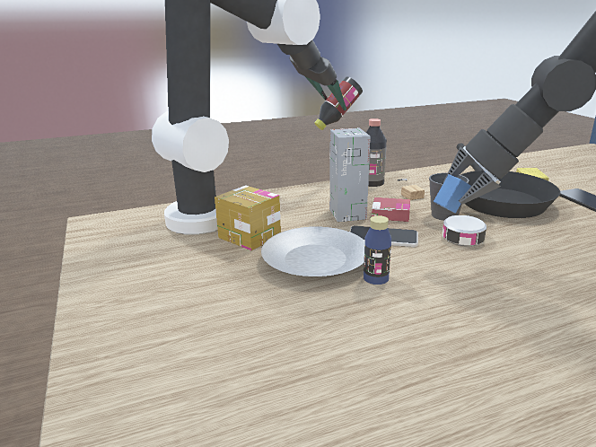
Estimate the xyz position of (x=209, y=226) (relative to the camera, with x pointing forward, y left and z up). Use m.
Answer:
(1.029, 0.186, -0.007)

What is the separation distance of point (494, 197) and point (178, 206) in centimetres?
76.0

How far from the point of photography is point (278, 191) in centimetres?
126.3

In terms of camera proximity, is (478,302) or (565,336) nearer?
(565,336)

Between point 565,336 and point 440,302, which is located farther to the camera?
point 440,302

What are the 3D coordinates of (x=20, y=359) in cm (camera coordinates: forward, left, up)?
(184.5, 102.9, -50.5)

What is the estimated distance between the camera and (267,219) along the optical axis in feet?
3.187

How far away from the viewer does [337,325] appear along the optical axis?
0.728m

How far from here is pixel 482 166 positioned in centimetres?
82.1

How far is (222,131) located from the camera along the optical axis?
995mm

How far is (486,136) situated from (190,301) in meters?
0.556

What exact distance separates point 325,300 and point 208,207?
0.384 m

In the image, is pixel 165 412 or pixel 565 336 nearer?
pixel 165 412

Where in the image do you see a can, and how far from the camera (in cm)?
(464, 231), 94.3 cm

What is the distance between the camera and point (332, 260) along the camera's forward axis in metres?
0.905

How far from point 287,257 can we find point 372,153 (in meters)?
0.460

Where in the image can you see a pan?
[512, 193]

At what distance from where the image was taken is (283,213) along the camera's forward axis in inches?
44.49

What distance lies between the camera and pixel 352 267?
844mm

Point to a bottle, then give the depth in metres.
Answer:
[377,251], 0.805 metres
